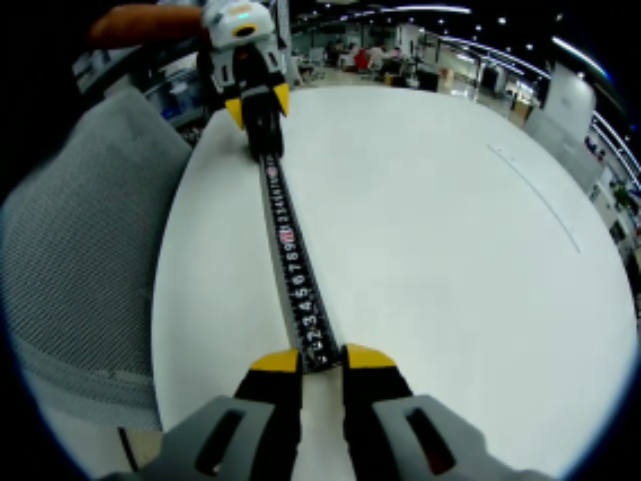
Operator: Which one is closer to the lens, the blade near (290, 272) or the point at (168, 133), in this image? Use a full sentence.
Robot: Between the blade near (290, 272) and the point at (168, 133), the lens is nearest to the blade near (290, 272).
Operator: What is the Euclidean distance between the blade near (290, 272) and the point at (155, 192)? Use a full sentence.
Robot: From the blade near (290, 272) to the point at (155, 192) it is 252mm.
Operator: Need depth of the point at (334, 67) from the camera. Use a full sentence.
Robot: From the viewpoint of this photo, the point at (334, 67) is 4184mm away.
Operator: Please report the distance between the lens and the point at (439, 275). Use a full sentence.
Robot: The camera sees the point at (439, 275) at a depth of 157mm.
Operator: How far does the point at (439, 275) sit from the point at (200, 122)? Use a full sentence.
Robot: From the point at (200, 122) to the point at (439, 275) it is 1255mm.
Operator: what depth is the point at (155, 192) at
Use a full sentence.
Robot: The point at (155, 192) appears at a camera distance of 228mm.
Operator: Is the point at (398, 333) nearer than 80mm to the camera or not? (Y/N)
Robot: N
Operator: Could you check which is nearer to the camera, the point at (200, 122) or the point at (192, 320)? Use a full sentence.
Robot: Of the point at (200, 122) and the point at (192, 320), the one in front from the camera's view is the point at (192, 320).
